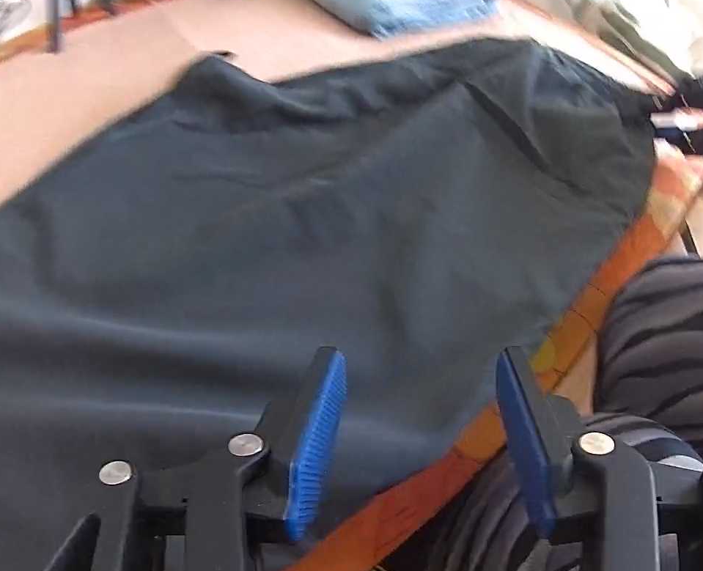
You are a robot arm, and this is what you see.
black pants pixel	x=224, y=268
